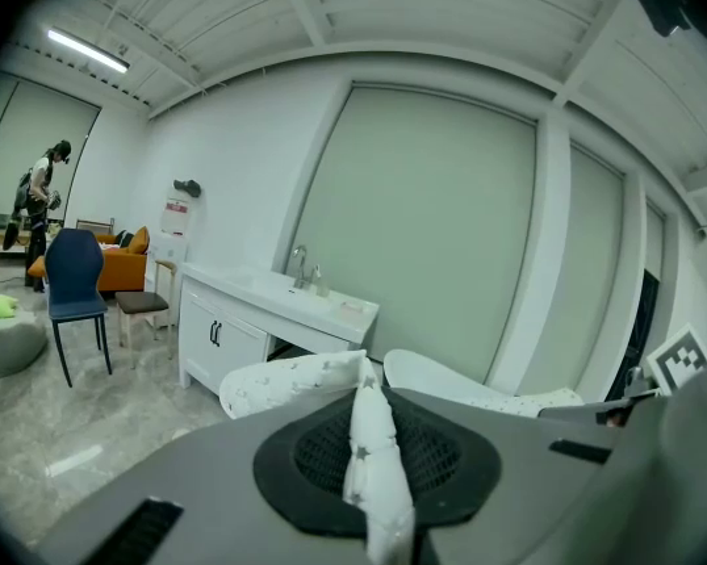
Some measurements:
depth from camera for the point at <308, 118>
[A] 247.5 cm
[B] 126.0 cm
B
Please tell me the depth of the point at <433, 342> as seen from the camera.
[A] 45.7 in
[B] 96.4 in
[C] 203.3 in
A
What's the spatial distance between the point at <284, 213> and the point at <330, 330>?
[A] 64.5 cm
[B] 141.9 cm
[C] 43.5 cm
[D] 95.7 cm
D
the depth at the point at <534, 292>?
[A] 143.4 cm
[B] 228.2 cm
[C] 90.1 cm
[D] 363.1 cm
C
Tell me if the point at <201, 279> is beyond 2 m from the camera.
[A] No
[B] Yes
A
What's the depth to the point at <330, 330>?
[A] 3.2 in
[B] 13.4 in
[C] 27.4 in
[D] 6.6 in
C
